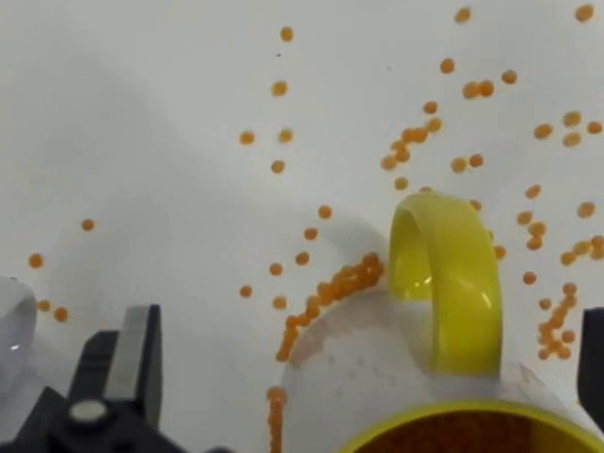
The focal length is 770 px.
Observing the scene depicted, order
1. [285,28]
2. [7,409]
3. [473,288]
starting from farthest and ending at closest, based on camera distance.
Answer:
[285,28] > [7,409] > [473,288]

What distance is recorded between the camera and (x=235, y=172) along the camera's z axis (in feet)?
0.83

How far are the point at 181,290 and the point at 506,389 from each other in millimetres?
119

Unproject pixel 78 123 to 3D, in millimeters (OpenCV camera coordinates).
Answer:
(-74, -34, 248)

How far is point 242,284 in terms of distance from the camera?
260mm

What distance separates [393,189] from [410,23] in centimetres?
5.3

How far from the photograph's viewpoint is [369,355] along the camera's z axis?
0.21 metres

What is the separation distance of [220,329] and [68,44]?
107 mm

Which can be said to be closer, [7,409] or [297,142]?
[7,409]

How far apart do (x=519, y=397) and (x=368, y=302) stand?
8.5 cm

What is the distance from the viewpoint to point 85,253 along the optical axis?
0.835 feet

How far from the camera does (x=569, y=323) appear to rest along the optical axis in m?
0.27

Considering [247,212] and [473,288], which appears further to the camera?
[247,212]

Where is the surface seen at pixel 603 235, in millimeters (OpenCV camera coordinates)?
(98, 3, 266)

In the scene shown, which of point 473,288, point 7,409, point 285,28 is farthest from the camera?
point 285,28

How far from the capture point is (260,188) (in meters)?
0.26

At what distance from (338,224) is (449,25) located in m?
0.07

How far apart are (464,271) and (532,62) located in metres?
0.10

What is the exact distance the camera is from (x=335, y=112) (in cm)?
25.4

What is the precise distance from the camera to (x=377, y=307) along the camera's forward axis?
0.797 feet

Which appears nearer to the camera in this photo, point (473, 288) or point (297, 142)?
point (473, 288)

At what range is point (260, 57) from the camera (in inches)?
9.80

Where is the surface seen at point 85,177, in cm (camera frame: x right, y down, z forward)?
(-7.2, -1.6, 25.1)
